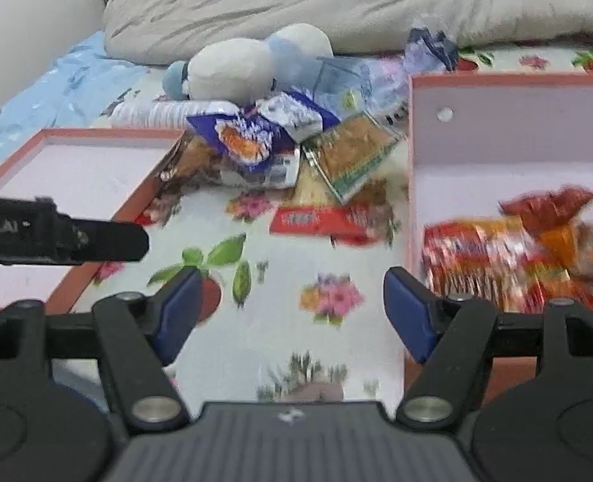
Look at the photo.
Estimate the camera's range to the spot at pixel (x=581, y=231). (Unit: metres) 0.34 m
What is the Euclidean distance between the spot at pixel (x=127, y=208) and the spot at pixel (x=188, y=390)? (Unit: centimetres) 24 cm
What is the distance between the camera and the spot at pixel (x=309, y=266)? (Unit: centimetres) 44 cm
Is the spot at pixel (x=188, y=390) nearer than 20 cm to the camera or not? no
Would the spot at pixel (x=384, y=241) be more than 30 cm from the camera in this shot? yes
